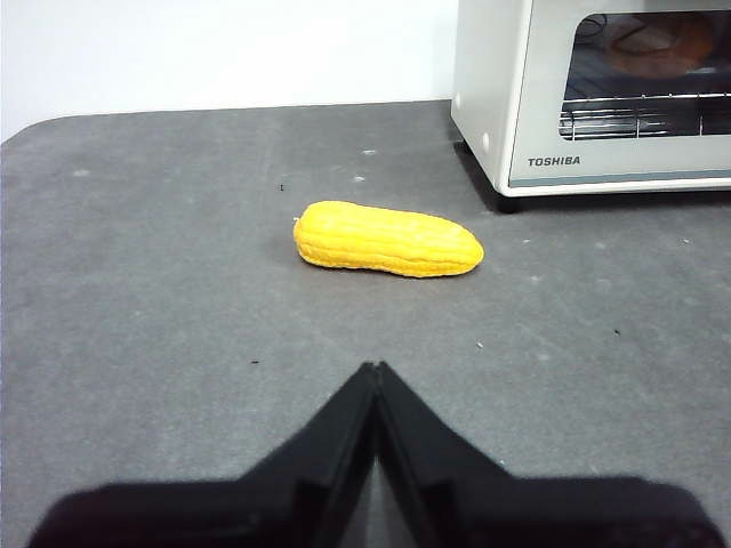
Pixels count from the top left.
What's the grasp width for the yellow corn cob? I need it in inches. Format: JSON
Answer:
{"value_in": 1.6}
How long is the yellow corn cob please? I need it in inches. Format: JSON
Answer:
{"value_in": 5.3}
